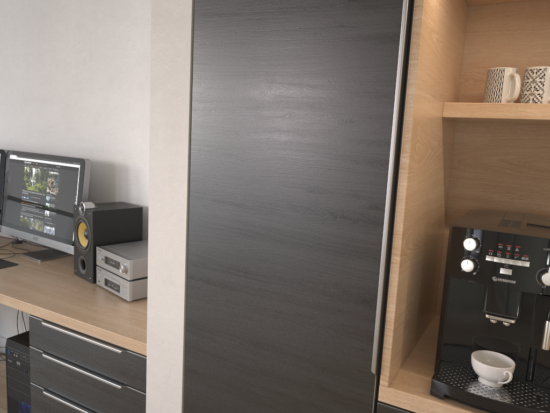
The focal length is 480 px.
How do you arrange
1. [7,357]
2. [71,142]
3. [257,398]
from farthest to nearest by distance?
[71,142]
[7,357]
[257,398]

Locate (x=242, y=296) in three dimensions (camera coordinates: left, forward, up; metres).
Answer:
(0.09, 1.34, -0.25)

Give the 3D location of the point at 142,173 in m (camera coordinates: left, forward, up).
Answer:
(0.63, 2.28, 0.16)

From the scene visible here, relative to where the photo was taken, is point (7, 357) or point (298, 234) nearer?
point (298, 234)

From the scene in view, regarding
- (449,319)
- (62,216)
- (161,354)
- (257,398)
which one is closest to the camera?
(449,319)

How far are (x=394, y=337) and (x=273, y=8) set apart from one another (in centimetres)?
87

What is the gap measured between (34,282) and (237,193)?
1.29 meters

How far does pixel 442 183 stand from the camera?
148 cm

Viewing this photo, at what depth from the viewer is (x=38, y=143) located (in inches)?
104

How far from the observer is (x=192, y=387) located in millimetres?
1464

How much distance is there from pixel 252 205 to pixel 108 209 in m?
1.06

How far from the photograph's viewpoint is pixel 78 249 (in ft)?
7.14

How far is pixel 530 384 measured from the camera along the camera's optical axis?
1128 mm

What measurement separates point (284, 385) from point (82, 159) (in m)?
1.51

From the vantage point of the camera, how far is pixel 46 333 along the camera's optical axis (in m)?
1.80

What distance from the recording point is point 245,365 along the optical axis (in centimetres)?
136

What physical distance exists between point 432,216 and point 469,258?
267mm

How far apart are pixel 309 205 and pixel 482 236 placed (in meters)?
0.42

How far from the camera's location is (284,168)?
4.03 feet

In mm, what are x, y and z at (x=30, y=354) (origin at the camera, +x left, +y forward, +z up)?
(955, 1864, -577)

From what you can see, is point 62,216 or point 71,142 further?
point 71,142

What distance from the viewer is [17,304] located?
6.14ft

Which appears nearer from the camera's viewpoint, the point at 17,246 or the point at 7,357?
the point at 7,357
